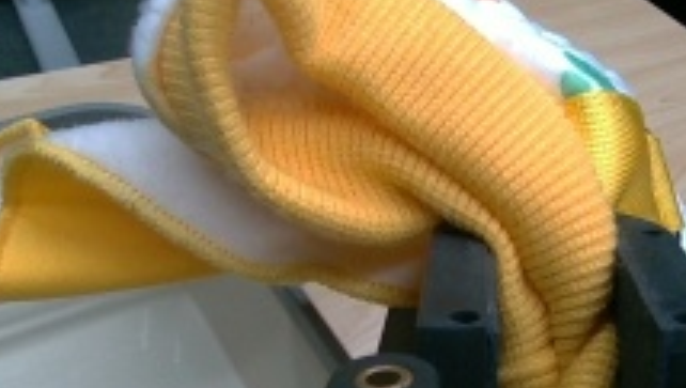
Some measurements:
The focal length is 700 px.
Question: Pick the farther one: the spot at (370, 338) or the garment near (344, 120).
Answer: The spot at (370, 338), I'd say.

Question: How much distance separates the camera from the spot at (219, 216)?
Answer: Somewhere near 11.4 centimetres.

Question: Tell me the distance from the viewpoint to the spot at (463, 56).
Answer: Close to 9.4 centimetres.

